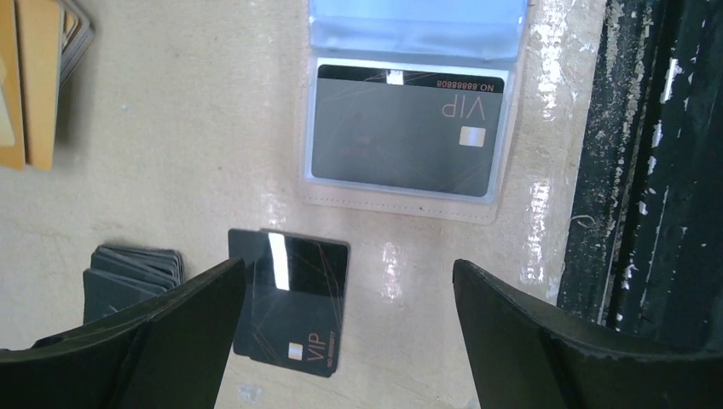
By how much should the gripper move forward to bring its tips level with the thin credit card located at (405,123)? Answer: Roughly 6.3 cm.
Operator question: is the card holder located at (415,64) on the right of the gripper? Answer: Yes.
For the thin credit card located at (405,123), what's the left/right correction for the gripper? Answer: Right 2.6 cm.
In the direction the gripper is pointing, how far off is the card holder located at (415,64)? Answer: Roughly 7.9 cm.
